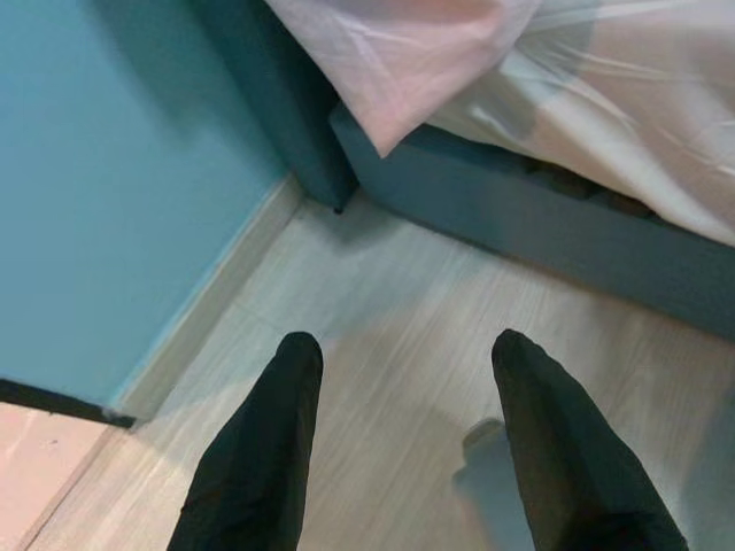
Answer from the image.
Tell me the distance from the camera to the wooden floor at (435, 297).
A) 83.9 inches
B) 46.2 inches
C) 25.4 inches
C)
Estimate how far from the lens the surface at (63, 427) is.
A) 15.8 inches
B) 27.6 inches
B)
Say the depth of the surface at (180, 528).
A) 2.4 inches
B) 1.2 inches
A)
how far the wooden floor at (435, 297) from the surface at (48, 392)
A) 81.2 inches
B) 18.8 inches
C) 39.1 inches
B)
